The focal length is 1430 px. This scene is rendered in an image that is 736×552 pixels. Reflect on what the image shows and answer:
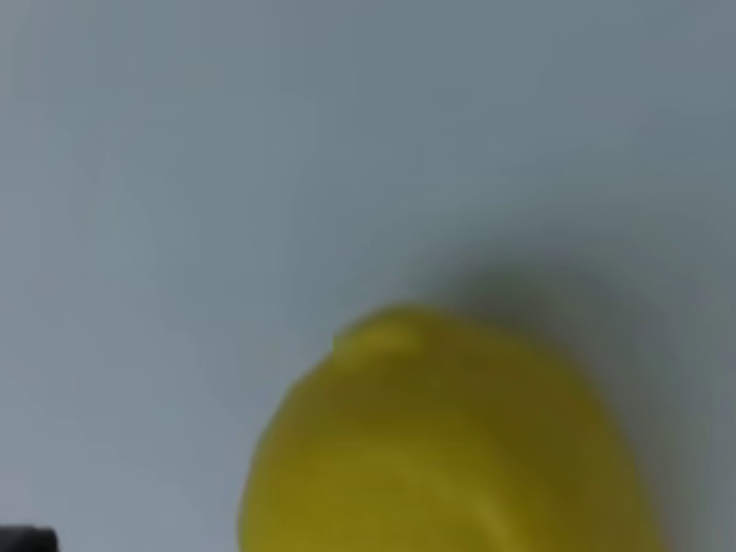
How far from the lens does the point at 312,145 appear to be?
0.820 feet

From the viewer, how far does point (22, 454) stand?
0.276 meters

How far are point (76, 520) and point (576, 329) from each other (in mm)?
101

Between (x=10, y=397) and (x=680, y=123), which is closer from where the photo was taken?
(x=680, y=123)

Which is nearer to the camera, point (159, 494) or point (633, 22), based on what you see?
point (633, 22)

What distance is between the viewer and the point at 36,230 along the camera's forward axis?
26.9 cm

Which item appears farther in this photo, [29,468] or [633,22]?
[29,468]

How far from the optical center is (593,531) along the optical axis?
7.85 inches

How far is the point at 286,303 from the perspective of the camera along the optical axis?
0.256m

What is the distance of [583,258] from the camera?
0.239 metres

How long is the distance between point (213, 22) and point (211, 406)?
0.225 feet

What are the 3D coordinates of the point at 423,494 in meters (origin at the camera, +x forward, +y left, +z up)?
(0.189, -0.007, -0.028)

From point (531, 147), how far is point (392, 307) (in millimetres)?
38

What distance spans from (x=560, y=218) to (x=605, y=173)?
0.011m

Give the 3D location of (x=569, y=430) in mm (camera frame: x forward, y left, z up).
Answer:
(208, -29, -23)

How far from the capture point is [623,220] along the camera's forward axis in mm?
236

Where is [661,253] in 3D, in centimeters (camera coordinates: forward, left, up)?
(23.5, -4.9, 0.4)

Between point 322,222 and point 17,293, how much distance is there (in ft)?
0.199

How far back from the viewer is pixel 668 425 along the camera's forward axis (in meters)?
0.240

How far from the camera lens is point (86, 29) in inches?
10.20

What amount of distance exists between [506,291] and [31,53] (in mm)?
96
